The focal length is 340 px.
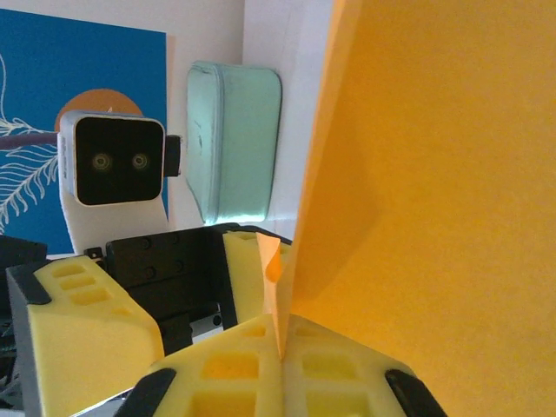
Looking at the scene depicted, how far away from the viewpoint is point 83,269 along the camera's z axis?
0.121m

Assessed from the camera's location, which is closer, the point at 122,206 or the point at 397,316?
the point at 397,316

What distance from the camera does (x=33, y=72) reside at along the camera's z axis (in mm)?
554

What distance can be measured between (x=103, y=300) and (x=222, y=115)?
36.7cm

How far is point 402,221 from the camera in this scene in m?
0.105

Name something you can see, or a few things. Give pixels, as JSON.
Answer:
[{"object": "paper", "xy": [434, 173]}]

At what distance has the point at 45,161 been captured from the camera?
589 mm

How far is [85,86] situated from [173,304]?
0.555 meters

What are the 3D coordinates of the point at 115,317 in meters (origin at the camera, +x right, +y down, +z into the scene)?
(-0.045, 0.030, 0.094)

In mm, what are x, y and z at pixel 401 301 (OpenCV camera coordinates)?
(41, 30, 111)

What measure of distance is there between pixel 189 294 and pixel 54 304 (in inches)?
3.70

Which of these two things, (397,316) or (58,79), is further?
(58,79)

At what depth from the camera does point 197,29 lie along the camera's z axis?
2.067ft

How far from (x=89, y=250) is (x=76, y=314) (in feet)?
0.260

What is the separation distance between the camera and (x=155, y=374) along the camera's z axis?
61mm

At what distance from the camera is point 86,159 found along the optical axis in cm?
15.4

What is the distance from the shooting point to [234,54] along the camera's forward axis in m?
0.664

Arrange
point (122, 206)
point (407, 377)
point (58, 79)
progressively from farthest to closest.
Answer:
point (58, 79), point (122, 206), point (407, 377)
